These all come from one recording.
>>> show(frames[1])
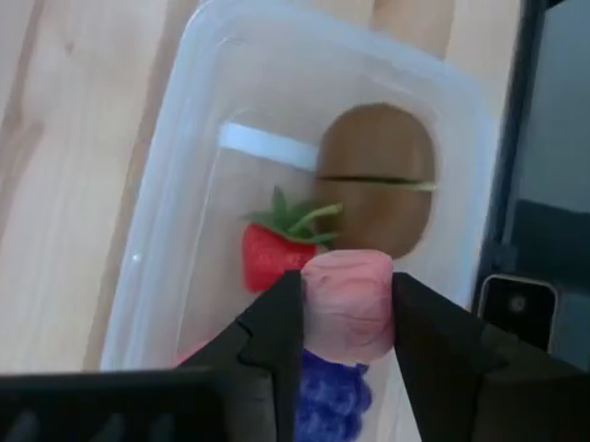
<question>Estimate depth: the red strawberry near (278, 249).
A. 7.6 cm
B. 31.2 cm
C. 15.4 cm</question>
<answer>C</answer>
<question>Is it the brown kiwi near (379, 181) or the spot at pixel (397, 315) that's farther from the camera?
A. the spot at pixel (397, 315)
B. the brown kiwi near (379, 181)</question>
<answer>B</answer>
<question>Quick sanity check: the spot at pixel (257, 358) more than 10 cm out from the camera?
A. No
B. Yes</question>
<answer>A</answer>
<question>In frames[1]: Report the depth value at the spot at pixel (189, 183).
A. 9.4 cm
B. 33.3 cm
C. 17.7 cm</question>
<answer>C</answer>
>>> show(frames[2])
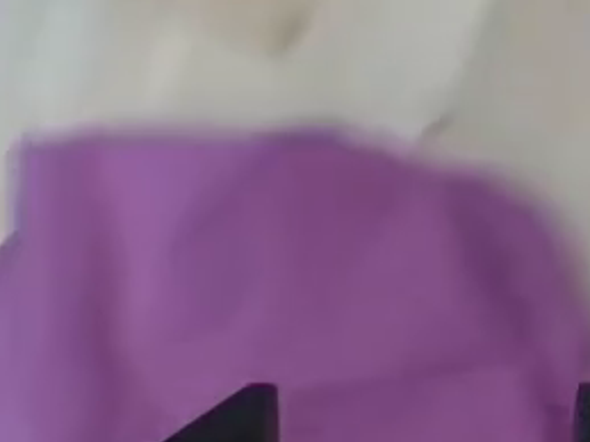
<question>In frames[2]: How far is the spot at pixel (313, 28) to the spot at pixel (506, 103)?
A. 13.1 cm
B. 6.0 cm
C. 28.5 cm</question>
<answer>B</answer>
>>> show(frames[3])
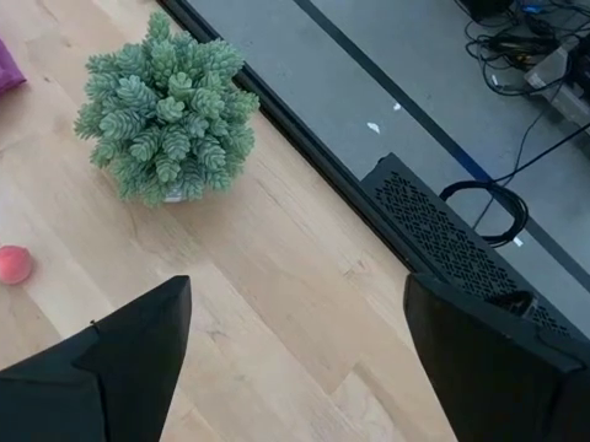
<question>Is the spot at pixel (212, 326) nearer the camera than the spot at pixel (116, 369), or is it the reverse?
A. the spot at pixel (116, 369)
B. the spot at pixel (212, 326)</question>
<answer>A</answer>
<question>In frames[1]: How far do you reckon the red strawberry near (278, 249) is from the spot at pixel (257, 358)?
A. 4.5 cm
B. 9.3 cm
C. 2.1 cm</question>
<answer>B</answer>
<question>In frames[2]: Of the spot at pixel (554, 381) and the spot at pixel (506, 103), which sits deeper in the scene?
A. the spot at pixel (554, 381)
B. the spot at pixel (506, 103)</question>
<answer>B</answer>
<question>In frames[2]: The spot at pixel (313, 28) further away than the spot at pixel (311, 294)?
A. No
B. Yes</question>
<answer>B</answer>
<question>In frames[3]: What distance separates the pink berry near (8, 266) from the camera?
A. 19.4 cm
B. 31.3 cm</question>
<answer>B</answer>
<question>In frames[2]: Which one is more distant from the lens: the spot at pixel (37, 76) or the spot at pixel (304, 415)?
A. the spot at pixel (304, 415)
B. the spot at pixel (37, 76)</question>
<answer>B</answer>
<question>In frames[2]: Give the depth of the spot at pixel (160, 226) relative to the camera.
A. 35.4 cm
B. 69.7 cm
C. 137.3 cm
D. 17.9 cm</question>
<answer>D</answer>
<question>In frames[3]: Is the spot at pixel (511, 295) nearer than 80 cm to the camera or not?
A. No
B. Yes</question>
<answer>B</answer>
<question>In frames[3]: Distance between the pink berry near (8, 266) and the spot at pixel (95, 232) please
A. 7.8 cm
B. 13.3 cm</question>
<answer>A</answer>
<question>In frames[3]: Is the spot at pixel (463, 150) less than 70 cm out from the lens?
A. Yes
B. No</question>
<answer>B</answer>
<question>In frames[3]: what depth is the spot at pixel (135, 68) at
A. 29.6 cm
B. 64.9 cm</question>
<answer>A</answer>
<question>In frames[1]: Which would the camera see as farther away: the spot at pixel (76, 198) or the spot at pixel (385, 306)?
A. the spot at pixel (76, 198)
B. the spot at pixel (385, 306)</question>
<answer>A</answer>
